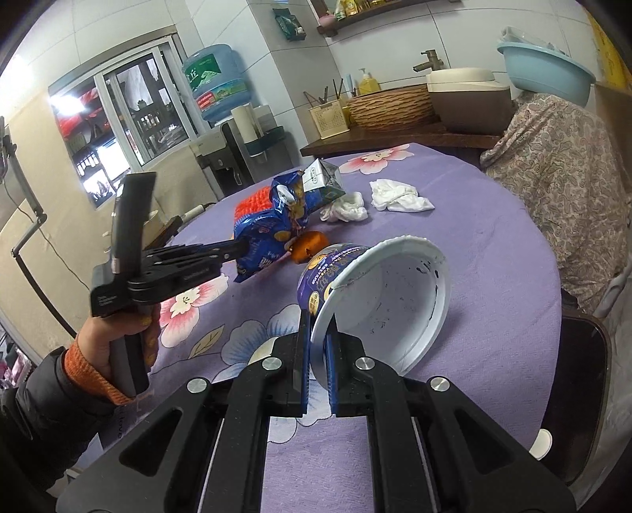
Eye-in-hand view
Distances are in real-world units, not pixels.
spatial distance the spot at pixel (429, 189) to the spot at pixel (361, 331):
25 cm
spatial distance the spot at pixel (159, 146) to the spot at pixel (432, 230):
141 cm
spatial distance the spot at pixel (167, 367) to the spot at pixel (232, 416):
25 cm
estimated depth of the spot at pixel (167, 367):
23 cm
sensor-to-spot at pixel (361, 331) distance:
16 cm
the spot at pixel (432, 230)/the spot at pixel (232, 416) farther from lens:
the spot at pixel (432, 230)
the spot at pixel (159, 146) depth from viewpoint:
105 cm
